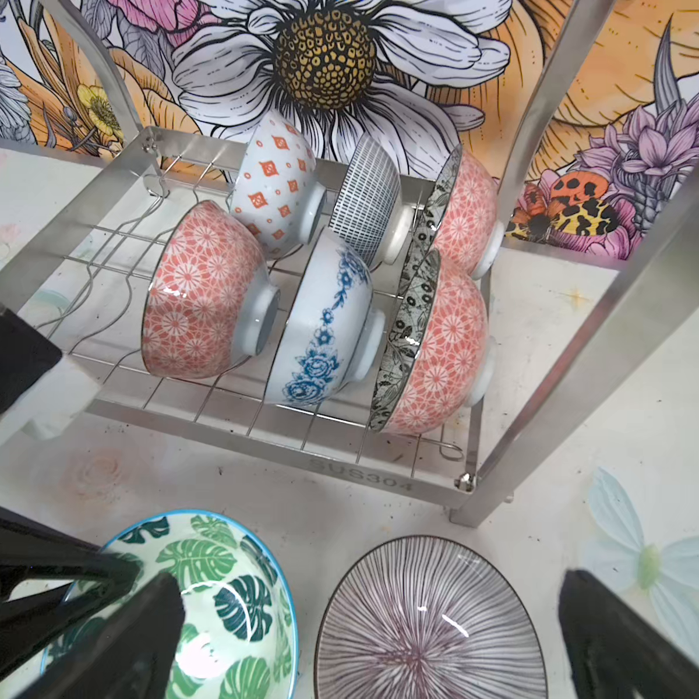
Query: Is the blue-white floral bowl at x=333, y=328 further than 42 mm from the axis the gripper points along?
Result: nope
Query: Can you confirm whether the gripper is to the right of the pink floral bowl at x=209, y=316?
Result: yep
Query: The pink floral bowl at x=209, y=316 is where the grey grid bowl at x=372, y=183 has to end up. Which way does it move, left or right?
Result: left
Query: The grey grid bowl at x=372, y=183 won't move. To reach it, does the blue-white floral bowl at x=333, y=328 go up or down in the image?
Result: up
Query: In which horizontal direction in the image must the green leaf-print bowl at x=236, y=651 be moved to line up with the gripper?
Result: right
Query: What vertical direction in the picture is the blue-white floral bowl at x=333, y=328 from the green leaf-print bowl at x=236, y=651, up or down?
Result: up
Query: In image coordinates, must the pink floral bowl at x=209, y=316 move up or down to reach the green leaf-print bowl at x=236, y=651?
Result: down
Query: Is advancing the gripper 130 mm enough to take its fingertips past the green leaf-print bowl at x=236, y=651?
Result: yep
